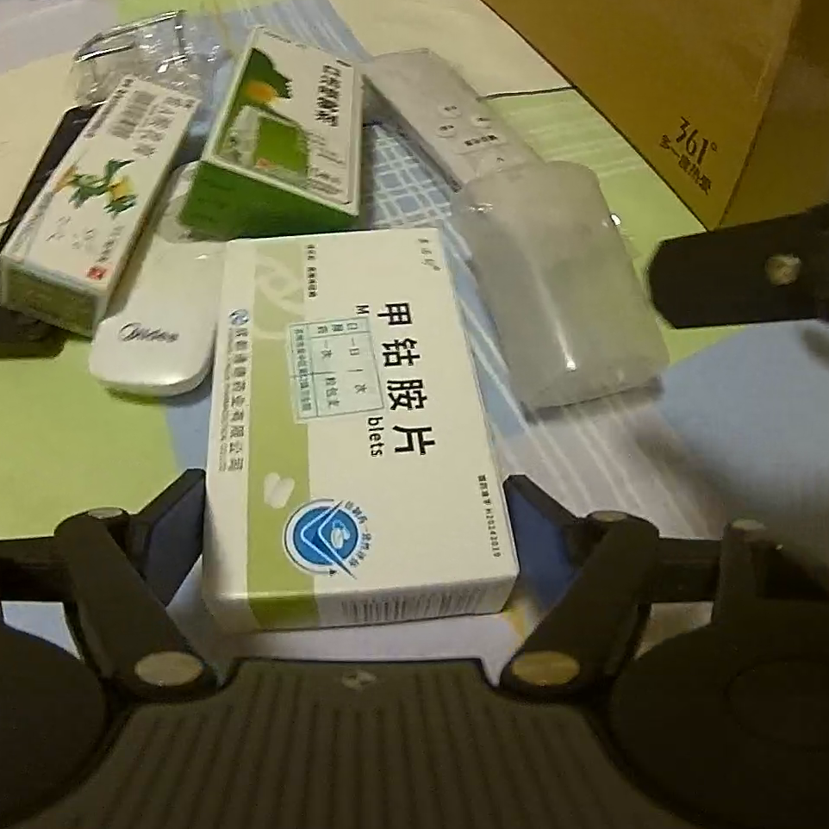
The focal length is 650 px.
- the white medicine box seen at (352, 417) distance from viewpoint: 6.0 in.
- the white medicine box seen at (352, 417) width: 2.6 in.
